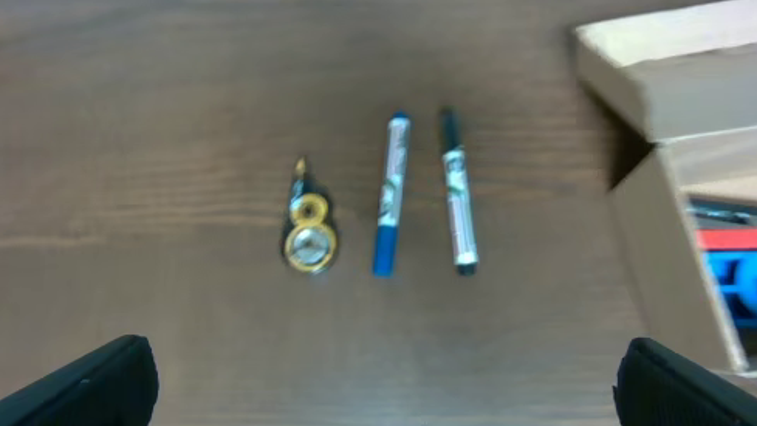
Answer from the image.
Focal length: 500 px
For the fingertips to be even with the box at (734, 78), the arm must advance 12 in.
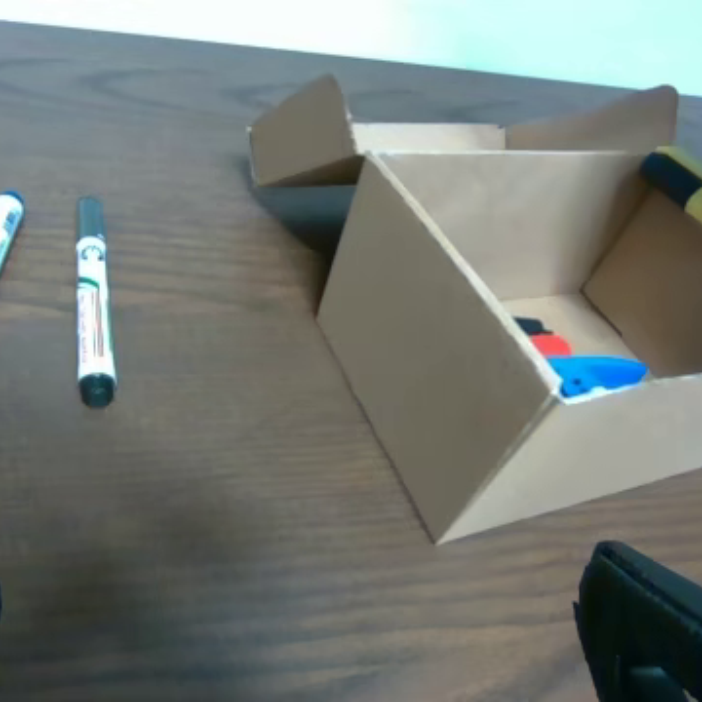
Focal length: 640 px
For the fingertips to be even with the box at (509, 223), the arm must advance 10 in.
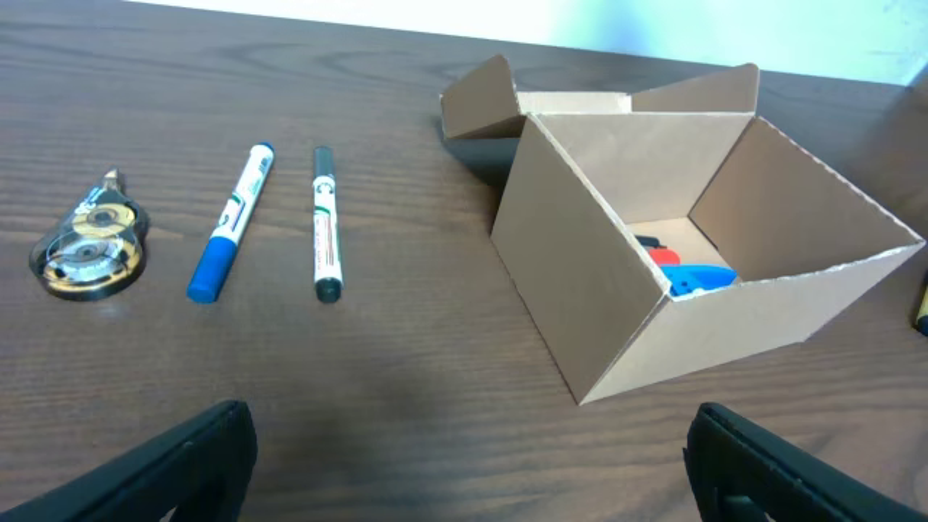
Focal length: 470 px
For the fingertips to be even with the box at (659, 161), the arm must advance 10 in.
